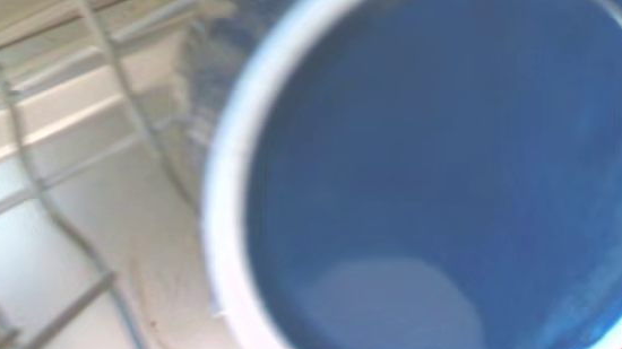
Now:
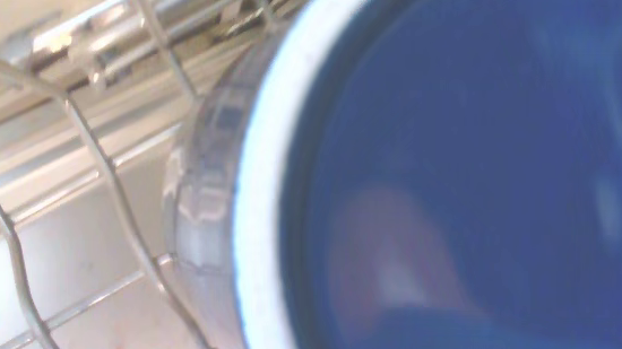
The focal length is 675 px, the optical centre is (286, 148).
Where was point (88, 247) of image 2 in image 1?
[105, 165]
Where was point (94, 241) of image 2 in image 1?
[111, 159]
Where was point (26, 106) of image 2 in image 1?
[45, 25]
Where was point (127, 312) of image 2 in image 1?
[142, 229]
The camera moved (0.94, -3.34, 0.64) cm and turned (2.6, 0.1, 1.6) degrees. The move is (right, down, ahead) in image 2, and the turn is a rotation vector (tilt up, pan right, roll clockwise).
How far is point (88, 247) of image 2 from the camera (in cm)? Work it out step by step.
In image 1: (105, 165)
Lens distortion: small
Without the rotation = (105, 165) rotated by (-2.6, -0.1, -1.6) degrees = (104, 201)
Disparity in y = 201 - 247 = -46 px
Pixels from centre = 201 - 148 = 53 px
Depth = (focal length * move down - pixels from centre * move ahead) / disparity = (675 * (-3.34) - 53 * 0.64) / (-46) = (-2254.5 - 33.92) / (-46) = -2288.42 / (-46) = 49.7 cm
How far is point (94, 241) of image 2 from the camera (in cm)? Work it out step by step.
In image 1: (111, 159)
Lens distortion: small
Without the rotation = (111, 159) rotated by (-2.6, -0.1, -1.6) degrees = (110, 195)
Disparity in y = 195 - 241 = -46 px
Pixels from centre = 195 - 148 = 47 px
Depth = (focal length * move down - pixels from centre * move ahead) / disparity = (675 * (-3.34) - 47 * 0.64) / (-46) = (-2254.5 - 30.08) / (-46) = -2284.58 / (-46) = 49.7 cm
